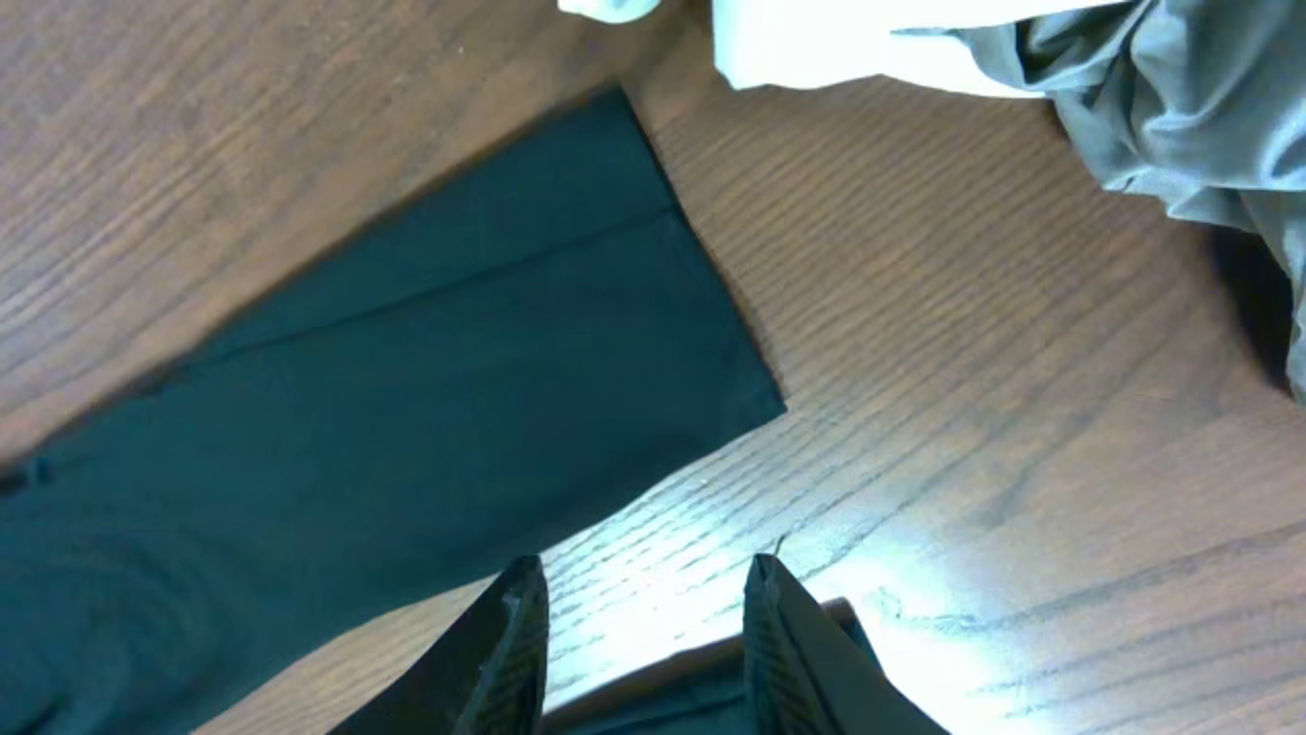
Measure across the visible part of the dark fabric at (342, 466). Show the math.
True size ≈ 13.1 cm
Edge pixels: (251, 309), (419, 599)
Size in the image = √((419 - 251)² + (599 - 309)²) = 335 px
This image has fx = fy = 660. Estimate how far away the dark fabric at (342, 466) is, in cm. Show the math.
Depth = focal length · true size / size in the image = 660 · 13.1 / 335 = 25.8 cm
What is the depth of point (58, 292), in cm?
26.4
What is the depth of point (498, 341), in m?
0.24
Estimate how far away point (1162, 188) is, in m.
0.18
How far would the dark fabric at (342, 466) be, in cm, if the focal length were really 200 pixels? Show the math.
Depth = focal length · true size / size in the image = 200 · 13.1 / 335 = 7.8 cm
